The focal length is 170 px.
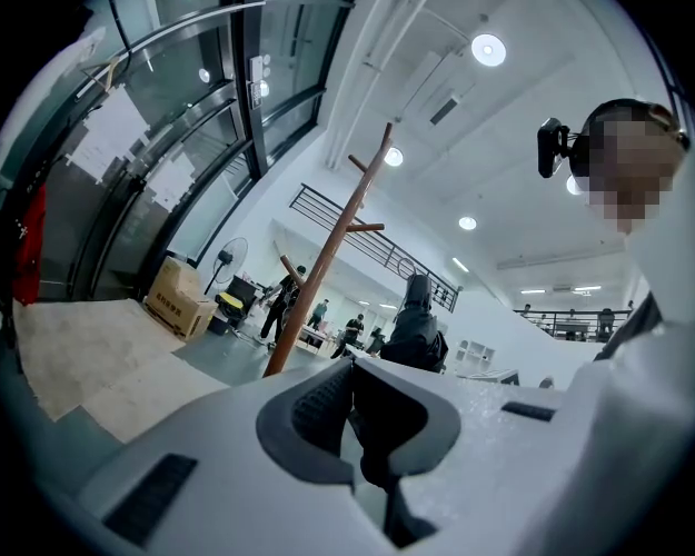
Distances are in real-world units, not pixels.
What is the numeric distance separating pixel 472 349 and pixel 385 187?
17.420 ft

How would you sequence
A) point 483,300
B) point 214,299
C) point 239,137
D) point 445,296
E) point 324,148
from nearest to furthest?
point 239,137 → point 214,299 → point 324,148 → point 483,300 → point 445,296

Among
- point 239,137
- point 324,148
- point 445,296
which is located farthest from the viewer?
point 445,296

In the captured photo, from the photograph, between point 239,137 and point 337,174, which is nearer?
point 239,137

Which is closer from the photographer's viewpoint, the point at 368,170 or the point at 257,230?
the point at 368,170

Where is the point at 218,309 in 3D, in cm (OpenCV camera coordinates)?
(-175.1, 43.3, 193.3)

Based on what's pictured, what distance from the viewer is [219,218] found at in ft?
7.33

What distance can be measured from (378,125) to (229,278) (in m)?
4.79

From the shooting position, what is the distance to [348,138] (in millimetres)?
3295

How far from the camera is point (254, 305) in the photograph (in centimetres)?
296.5

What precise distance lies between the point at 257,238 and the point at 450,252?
21.846 feet

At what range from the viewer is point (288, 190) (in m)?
3.50

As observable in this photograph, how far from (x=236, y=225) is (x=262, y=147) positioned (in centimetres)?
130.3

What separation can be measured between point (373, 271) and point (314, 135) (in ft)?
11.62

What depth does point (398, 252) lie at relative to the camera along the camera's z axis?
4.84 meters

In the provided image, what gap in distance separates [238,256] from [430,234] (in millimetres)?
5693

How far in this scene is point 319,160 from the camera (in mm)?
4033

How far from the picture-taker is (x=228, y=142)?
1405 mm

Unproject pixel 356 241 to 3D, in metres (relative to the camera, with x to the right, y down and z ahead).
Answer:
(0.239, -0.972, 4.421)

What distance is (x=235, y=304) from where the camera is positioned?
214.7 cm

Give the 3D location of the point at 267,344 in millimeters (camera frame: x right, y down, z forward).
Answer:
(-1413, 1171, 2687)

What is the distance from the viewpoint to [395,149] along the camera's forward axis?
10.366ft

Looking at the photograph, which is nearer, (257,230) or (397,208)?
(257,230)
